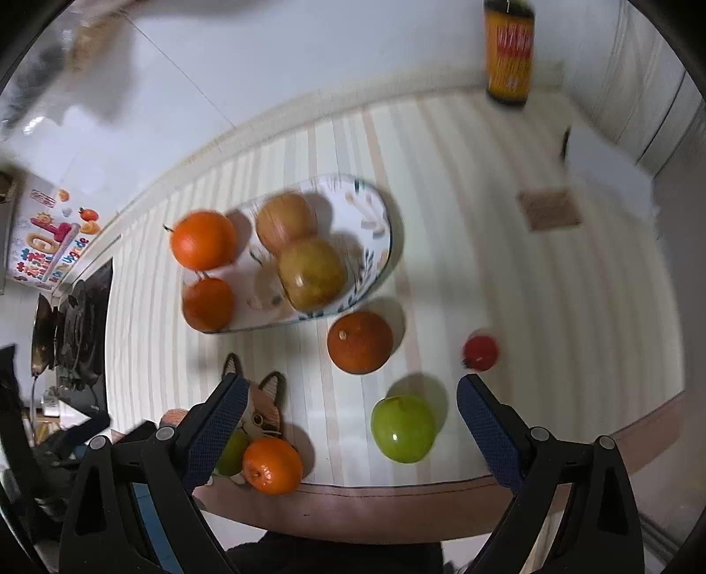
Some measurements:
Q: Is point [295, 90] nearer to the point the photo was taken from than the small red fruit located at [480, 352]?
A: No.
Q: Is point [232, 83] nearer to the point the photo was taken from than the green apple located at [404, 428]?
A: No.
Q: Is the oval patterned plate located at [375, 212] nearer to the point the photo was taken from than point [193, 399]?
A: Yes.
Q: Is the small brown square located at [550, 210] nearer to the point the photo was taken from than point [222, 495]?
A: Yes.
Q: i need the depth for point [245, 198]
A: Approximately 35.9 cm.
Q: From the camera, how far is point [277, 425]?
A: Approximately 26.8 cm.
